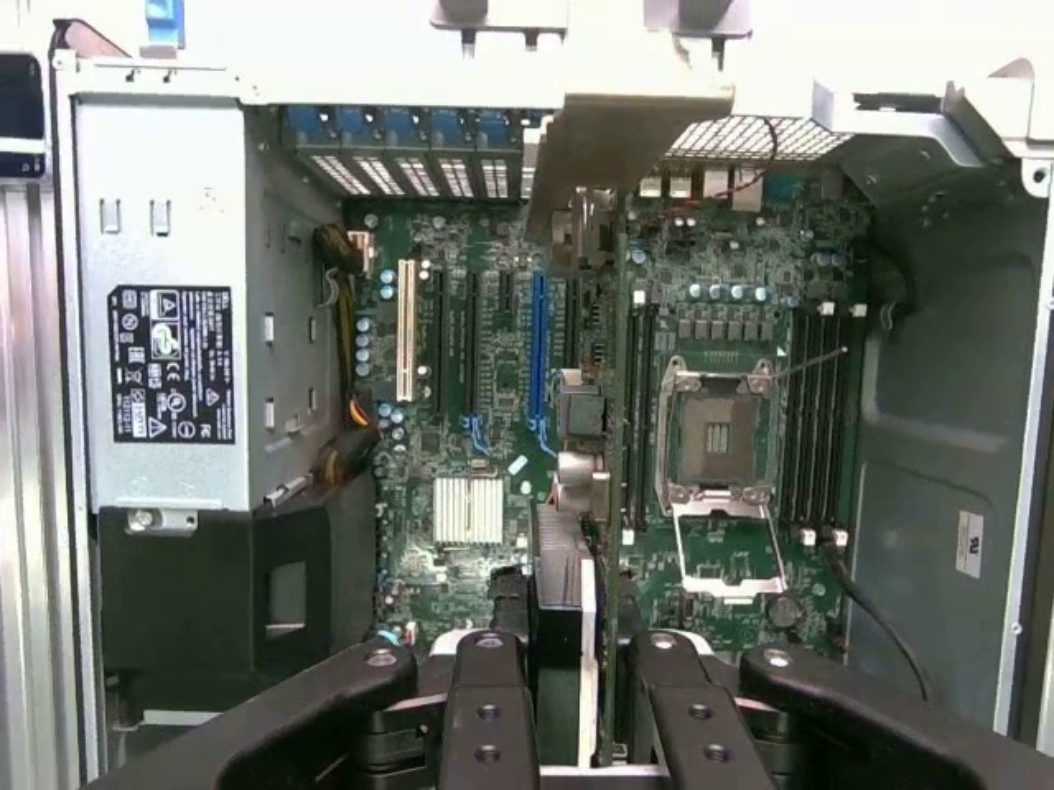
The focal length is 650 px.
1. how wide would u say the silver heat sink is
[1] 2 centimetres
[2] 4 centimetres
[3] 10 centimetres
[2]
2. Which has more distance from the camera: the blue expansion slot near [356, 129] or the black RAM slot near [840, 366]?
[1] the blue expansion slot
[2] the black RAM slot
[2]
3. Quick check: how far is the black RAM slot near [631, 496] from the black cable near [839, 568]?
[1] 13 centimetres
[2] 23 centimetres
[1]
